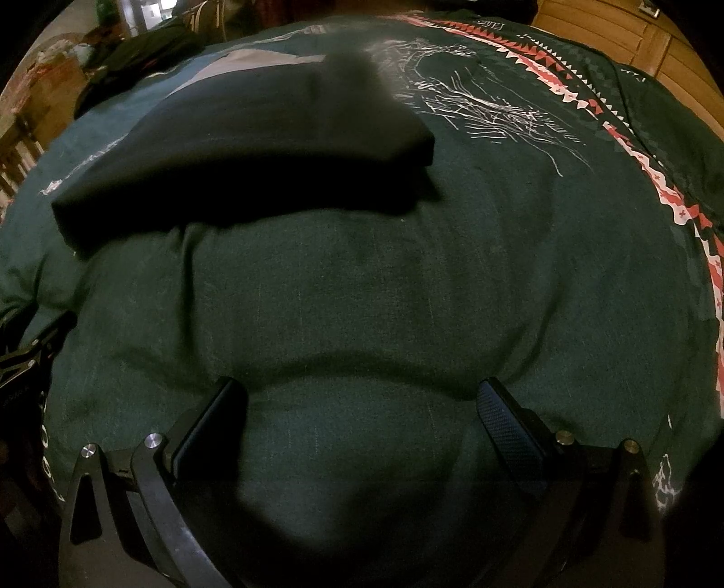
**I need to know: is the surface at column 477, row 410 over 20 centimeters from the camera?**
no

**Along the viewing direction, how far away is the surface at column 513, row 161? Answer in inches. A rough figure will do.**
6 inches

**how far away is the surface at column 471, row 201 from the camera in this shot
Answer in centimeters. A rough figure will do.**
13 centimeters

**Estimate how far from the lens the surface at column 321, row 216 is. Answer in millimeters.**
125 millimeters

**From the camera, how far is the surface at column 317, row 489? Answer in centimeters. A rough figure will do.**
8 centimeters

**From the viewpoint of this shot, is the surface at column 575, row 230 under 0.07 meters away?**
no

